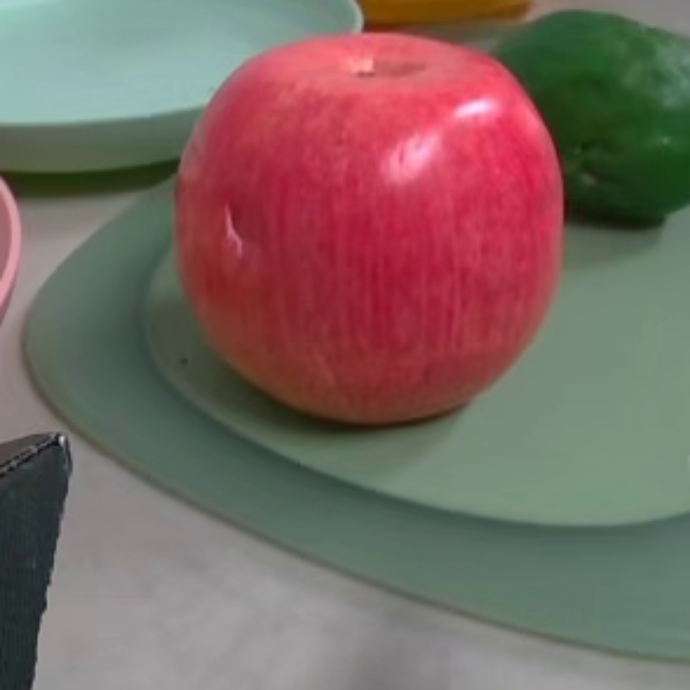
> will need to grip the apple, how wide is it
2.9 in
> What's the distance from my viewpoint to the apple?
6.1 in
